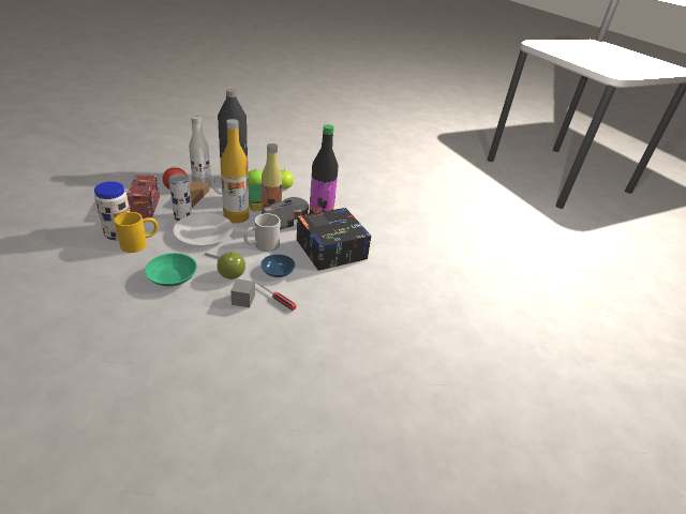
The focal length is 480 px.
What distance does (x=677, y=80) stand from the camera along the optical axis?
5.065 ft

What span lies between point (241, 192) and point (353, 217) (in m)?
0.33

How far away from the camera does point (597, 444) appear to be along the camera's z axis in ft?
3.09

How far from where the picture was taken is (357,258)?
1.33 meters

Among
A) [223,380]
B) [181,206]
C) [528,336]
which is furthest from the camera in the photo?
[181,206]

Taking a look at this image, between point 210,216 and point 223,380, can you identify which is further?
point 210,216

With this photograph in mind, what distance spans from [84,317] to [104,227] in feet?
0.99

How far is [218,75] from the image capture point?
2495 millimetres

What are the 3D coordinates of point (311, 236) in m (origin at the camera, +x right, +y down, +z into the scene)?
(-0.084, -0.056, 1.280)

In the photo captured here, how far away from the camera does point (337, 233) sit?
4.234ft

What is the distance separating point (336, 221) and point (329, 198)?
0.10 metres

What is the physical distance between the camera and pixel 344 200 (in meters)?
1.60

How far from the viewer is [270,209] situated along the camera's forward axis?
136.2 centimetres

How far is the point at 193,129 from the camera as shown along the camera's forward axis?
1461 mm

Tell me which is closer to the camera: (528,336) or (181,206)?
(528,336)

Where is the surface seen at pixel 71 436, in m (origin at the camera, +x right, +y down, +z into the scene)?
(-0.481, 0.318, 0.848)

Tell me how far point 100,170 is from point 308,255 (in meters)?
0.81

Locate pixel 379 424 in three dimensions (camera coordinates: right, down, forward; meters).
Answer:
(0.072, 0.325, 0.929)

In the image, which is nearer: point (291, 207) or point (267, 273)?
point (267, 273)

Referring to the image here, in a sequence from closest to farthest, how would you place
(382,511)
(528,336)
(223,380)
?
(382,511) < (223,380) < (528,336)

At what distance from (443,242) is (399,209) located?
21.1cm

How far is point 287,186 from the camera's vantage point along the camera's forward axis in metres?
1.60

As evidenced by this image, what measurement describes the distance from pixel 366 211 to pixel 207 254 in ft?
1.75
